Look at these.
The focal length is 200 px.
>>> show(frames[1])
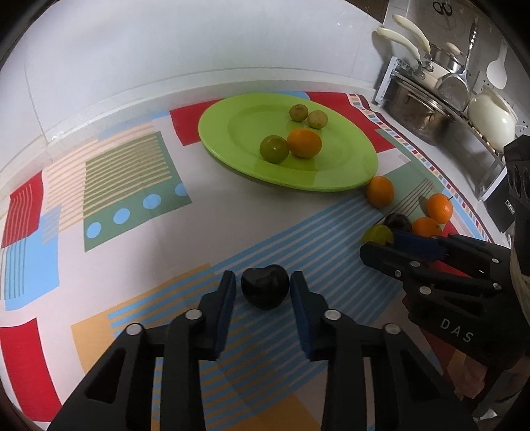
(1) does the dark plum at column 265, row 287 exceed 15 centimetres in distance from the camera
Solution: No.
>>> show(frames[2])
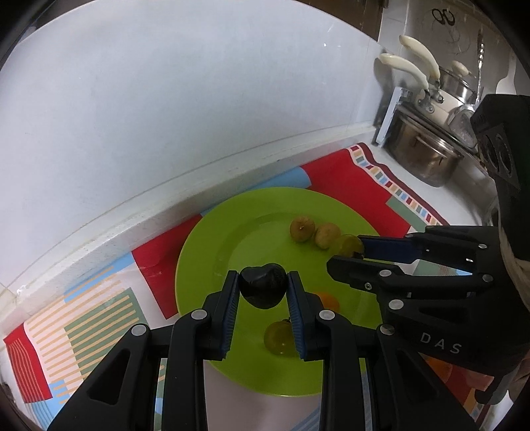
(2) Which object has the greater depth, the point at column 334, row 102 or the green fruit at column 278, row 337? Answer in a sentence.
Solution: The point at column 334, row 102 lies farther out.
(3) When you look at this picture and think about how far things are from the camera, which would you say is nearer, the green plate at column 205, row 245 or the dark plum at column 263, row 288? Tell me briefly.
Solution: the dark plum
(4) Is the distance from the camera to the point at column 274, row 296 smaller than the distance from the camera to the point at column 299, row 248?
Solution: Yes.
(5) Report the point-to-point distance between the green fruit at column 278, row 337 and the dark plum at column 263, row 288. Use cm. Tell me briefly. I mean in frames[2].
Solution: Just about 5.5 centimetres.
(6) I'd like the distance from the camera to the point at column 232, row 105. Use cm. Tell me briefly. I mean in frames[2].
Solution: Depth: 17.1 centimetres.
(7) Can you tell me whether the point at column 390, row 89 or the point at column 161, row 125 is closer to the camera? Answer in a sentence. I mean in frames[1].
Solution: Pretty sure it's the point at column 161, row 125.
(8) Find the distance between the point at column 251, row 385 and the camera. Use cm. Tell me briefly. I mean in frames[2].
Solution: Somewhere near 11.3 centimetres.
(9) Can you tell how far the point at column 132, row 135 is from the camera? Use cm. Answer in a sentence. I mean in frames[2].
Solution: The point at column 132, row 135 sits about 12.7 centimetres away.
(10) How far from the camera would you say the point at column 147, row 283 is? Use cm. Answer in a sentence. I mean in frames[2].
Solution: I'd say 17.1 centimetres.
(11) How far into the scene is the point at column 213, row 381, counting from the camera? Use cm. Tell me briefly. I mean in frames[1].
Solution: 9.1 centimetres or so.
